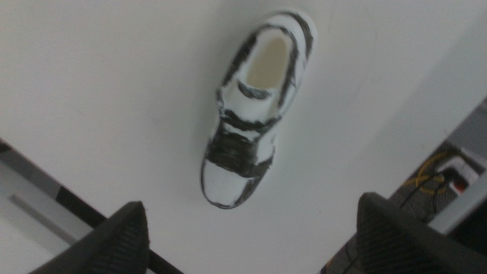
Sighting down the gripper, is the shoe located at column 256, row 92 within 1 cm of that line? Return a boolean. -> False
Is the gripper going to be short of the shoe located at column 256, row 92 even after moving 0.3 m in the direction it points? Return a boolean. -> False
